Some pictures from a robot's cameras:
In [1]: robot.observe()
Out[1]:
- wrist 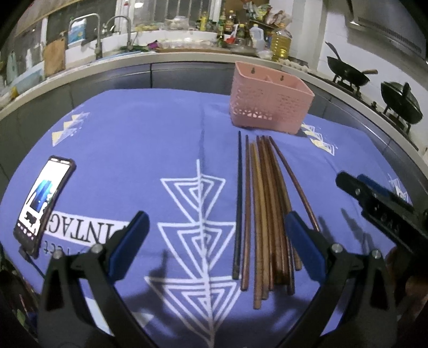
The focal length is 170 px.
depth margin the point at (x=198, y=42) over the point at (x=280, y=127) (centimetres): 33.0
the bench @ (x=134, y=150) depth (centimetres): 23.3
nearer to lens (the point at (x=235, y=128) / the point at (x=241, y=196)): point at (x=241, y=196)
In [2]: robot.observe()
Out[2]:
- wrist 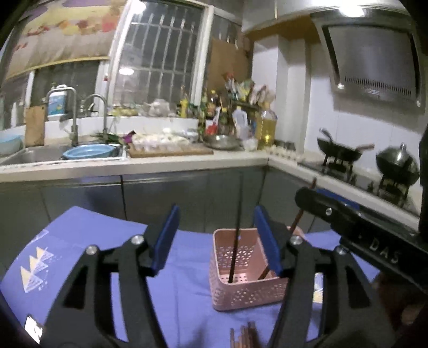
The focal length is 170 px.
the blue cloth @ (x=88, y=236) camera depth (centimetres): 29.0
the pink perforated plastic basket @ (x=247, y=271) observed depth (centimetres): 27.8
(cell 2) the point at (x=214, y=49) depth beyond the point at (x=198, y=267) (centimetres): 83.6
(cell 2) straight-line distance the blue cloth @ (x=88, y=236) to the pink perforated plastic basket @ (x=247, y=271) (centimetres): 37.7
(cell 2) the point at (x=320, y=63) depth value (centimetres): 93.5
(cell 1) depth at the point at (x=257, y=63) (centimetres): 75.3
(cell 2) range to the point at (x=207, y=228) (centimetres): 82.3
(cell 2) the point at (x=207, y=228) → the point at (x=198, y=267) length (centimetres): 54.0
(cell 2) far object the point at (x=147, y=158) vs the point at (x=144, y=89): point at (x=144, y=89)
